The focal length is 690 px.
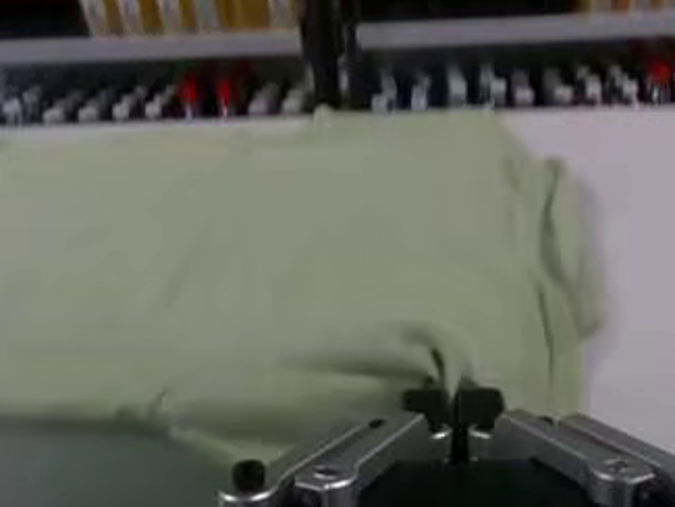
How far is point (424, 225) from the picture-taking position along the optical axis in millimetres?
495

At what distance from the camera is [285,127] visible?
702 mm

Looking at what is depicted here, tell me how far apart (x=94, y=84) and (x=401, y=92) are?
0.738 meters

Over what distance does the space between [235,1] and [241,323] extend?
3.670 ft

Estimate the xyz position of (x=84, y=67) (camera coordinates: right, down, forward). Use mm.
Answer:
(-591, -441, 1729)

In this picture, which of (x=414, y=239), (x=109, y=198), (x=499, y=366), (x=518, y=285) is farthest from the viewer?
(x=109, y=198)

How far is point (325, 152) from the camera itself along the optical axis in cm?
62.7

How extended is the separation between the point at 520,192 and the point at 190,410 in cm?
30.8

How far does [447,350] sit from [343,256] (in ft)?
0.425

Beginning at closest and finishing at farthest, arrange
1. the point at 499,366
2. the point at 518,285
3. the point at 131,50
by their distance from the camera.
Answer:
the point at 499,366
the point at 518,285
the point at 131,50

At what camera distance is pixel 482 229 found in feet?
1.578

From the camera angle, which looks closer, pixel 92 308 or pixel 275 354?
pixel 275 354

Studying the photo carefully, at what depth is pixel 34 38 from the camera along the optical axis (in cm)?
144.5

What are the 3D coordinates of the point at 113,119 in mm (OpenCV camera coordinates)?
(-472, -287, 1556)

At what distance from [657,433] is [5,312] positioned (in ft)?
1.266

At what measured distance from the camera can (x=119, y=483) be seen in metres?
0.329

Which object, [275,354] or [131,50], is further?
[131,50]

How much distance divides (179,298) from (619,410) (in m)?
0.270

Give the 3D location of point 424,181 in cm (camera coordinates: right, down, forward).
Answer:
(7.2, -5.8, 55.7)

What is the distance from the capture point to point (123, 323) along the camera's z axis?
431mm

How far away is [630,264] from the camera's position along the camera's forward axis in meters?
0.434

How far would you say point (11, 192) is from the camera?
1.996 ft

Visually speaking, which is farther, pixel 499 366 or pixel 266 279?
pixel 266 279
